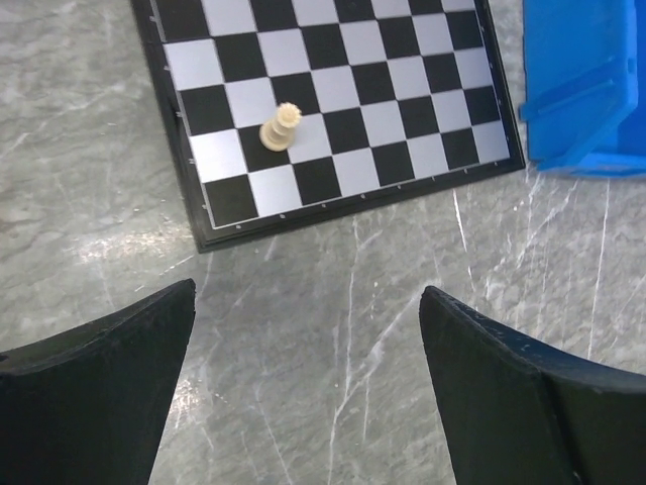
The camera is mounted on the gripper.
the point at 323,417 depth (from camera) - 13.5 in
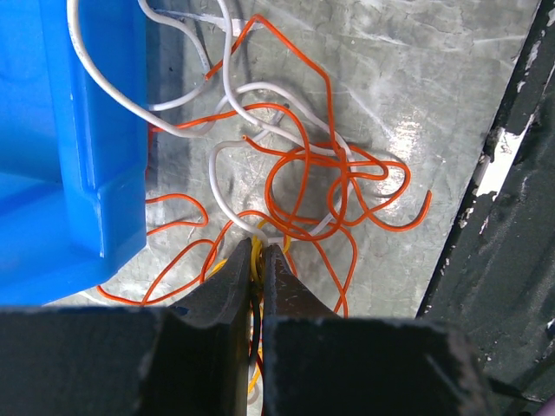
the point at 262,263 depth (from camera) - 5.3 in
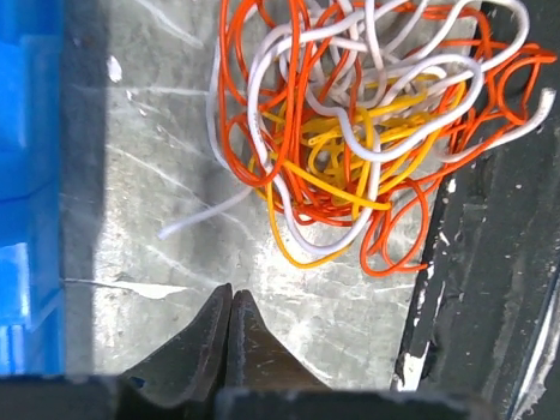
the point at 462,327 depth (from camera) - 8.6 in
